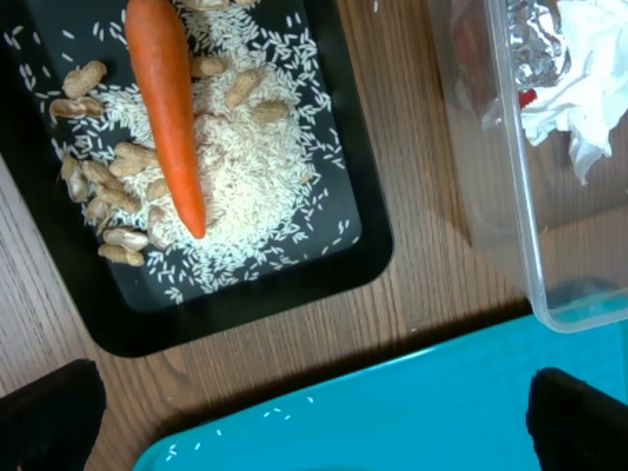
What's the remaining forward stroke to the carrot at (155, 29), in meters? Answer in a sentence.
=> The forward distance from the fingertips along the tool axis to the carrot at (155, 29) is 0.178 m.
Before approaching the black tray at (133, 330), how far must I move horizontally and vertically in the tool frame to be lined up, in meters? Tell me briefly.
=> Move 0.118 m left and 0.114 m down.
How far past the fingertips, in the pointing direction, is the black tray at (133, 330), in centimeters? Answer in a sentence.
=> The approach depth from the fingertips to the black tray at (133, 330) is about 15.6 cm.
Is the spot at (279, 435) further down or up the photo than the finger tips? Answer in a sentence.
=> The spot at (279, 435) is further down in the photo.
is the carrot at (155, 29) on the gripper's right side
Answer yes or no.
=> No.
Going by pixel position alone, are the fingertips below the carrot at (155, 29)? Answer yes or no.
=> Yes.
